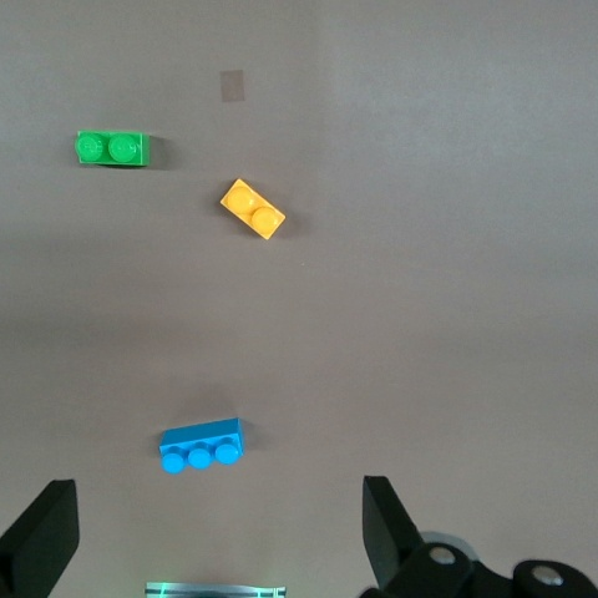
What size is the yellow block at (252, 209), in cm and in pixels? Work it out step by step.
Real size ≈ 6.0 cm
Edges: (229, 190), (276, 228)
Size in pixels = √((276 − 229)² + (228 − 190)²) = 60 px
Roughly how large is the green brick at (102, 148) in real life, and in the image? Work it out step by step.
Real size ≈ 6.9 cm
Edges: (76, 148), (148, 148)
Size in pixels = 148 − 76 = 72 px
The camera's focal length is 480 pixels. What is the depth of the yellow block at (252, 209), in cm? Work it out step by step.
Distance from the camera = focal length × real size / size in pixels = 480 × 6.0 / 60 = 48.0 cm
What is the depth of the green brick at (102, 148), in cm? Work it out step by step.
Distance from the camera = focal length × real size / size in pixels = 480 × 6.9 / 72 = 46.0 cm
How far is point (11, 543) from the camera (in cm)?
11.4
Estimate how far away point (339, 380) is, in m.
0.58
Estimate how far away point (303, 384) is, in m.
0.58
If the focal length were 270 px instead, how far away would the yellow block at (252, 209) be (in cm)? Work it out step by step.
Distance from the camera = focal length × real size / size in pixels = 270 × 6.0 / 60 = 27.0 cm
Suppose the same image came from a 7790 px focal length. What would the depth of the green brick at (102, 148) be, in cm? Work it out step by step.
Distance from the camera = focal length × real size / size in pixels = 7790 × 6.9 / 72 = 746.5 cm
